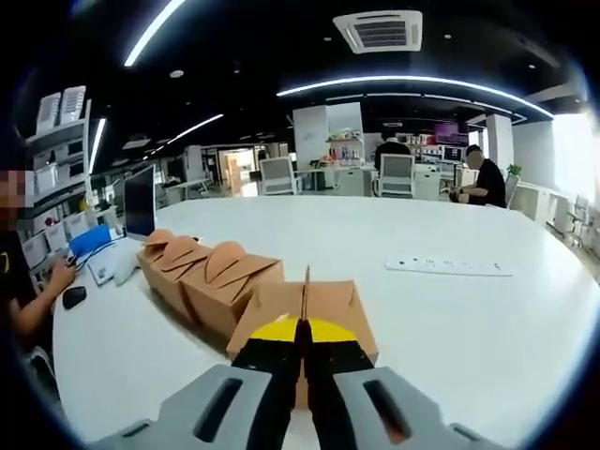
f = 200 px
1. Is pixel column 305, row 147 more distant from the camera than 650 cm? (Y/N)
N
